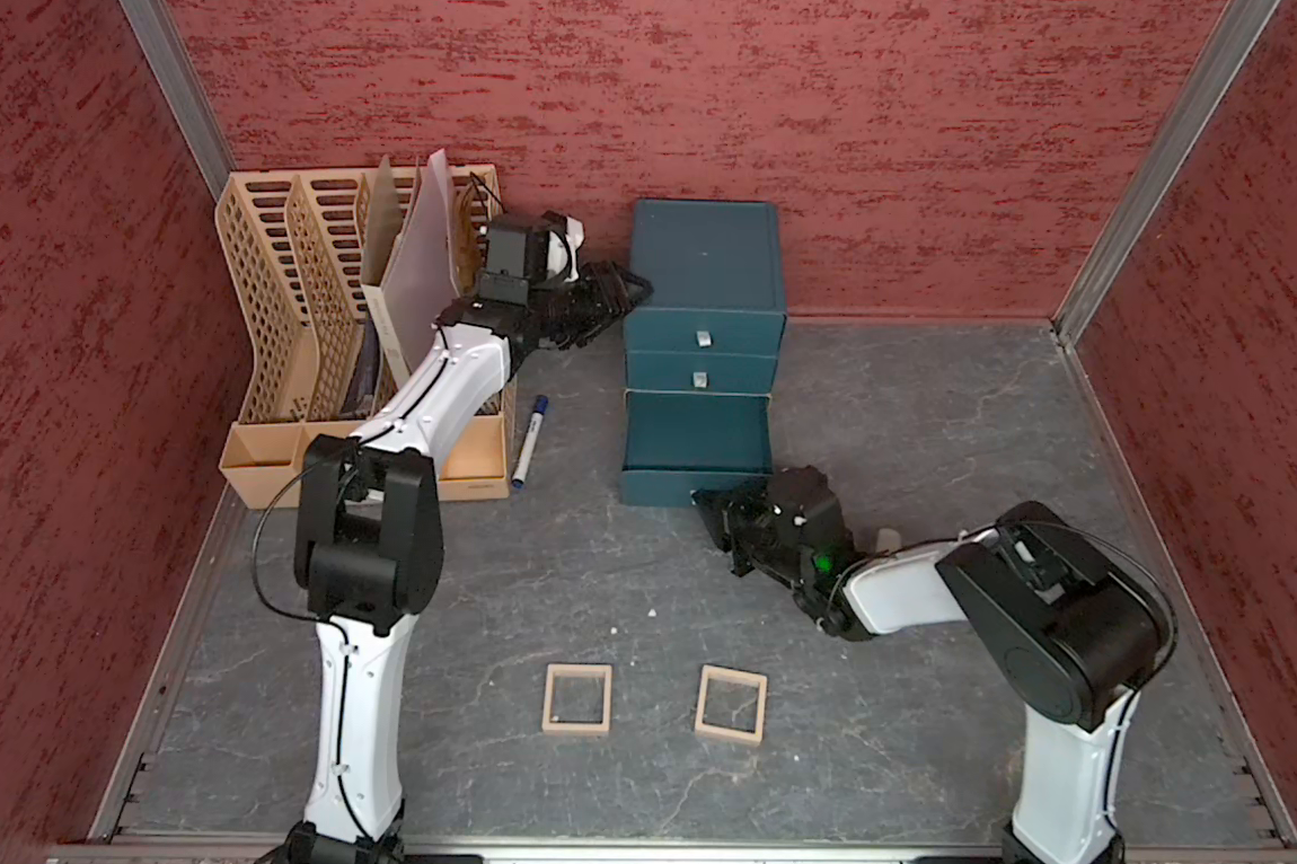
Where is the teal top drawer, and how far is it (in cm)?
(751, 332), 96.2 cm
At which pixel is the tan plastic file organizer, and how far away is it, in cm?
(294, 239), 99.1 cm
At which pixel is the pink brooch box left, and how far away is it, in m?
(575, 697), 0.880 m
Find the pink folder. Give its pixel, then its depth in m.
(424, 269), 0.945 m
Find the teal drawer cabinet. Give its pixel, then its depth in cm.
(713, 322), 96.3 cm
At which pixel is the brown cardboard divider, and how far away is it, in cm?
(379, 192), 99.5 cm
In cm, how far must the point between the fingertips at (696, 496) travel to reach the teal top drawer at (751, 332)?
20.7
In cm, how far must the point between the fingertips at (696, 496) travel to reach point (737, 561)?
10.5
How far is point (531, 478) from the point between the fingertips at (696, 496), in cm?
21.8
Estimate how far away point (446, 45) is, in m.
0.935
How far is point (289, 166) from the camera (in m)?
1.041
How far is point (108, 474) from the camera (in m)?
0.851
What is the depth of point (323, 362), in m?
1.067
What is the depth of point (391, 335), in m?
0.887
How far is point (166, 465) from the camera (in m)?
0.953
